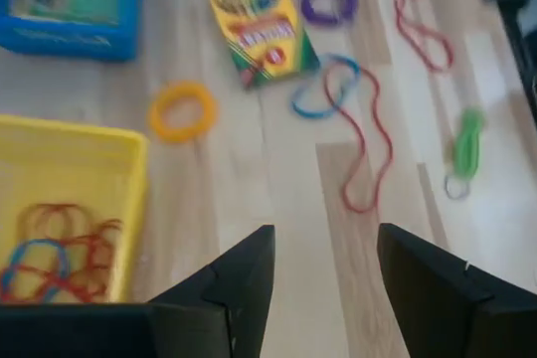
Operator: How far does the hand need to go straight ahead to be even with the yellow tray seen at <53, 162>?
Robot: About 12 cm along the axis.
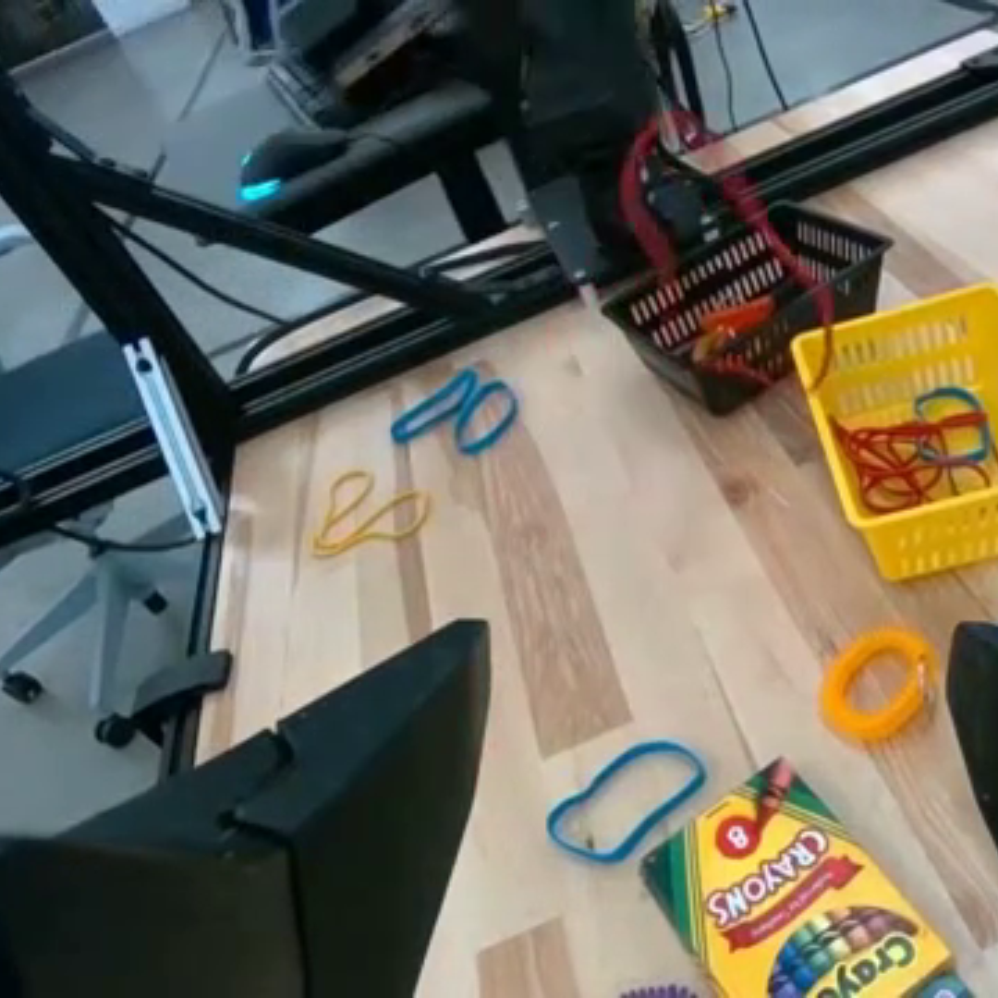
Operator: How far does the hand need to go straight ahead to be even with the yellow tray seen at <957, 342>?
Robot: About 40 cm along the axis.
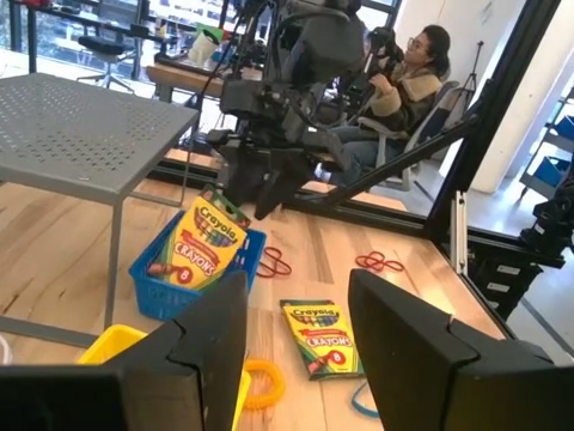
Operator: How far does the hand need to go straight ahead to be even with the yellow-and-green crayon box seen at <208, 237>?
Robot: About 27 cm along the axis.
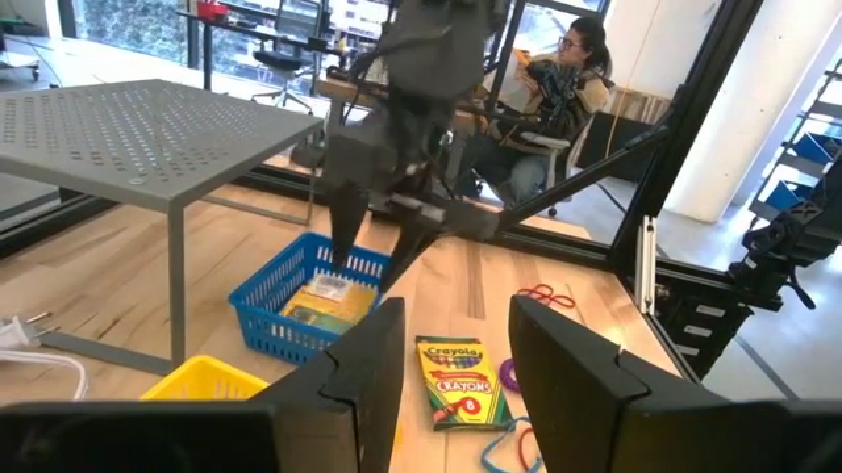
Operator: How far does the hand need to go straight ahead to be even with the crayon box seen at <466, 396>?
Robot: About 21 cm along the axis.
